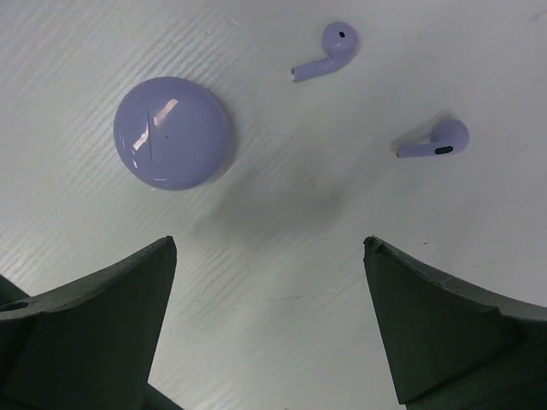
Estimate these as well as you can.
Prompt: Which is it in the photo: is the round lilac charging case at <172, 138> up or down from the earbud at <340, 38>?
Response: down

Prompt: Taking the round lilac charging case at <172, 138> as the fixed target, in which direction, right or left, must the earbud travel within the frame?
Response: left

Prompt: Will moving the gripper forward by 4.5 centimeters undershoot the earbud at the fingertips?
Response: yes

